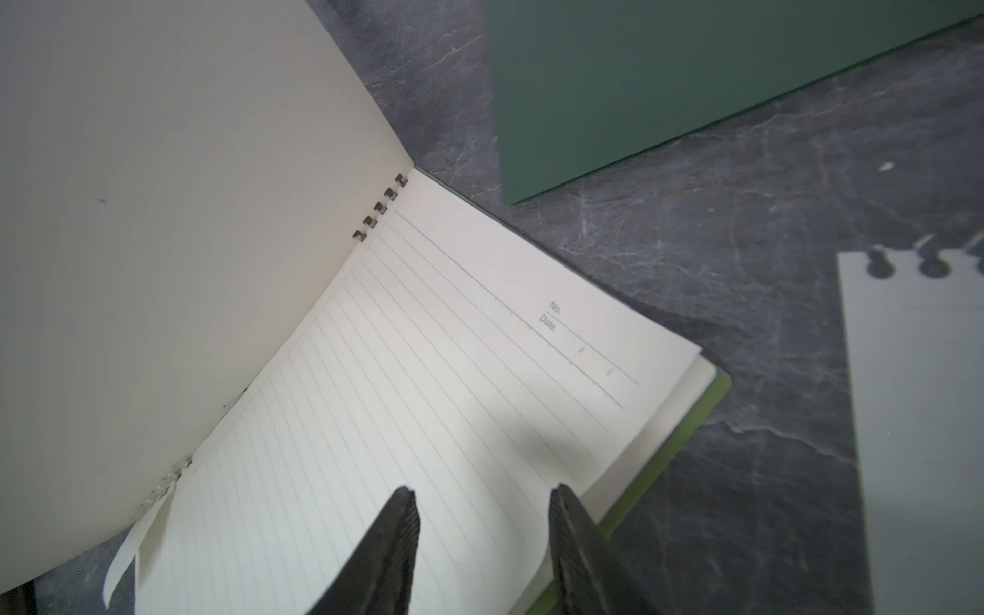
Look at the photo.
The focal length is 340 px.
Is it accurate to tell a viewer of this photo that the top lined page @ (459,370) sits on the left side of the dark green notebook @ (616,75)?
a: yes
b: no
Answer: a
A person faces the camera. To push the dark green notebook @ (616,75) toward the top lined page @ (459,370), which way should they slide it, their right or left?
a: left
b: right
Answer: b
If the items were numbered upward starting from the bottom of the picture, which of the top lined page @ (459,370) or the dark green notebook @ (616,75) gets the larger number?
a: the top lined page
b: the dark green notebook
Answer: b
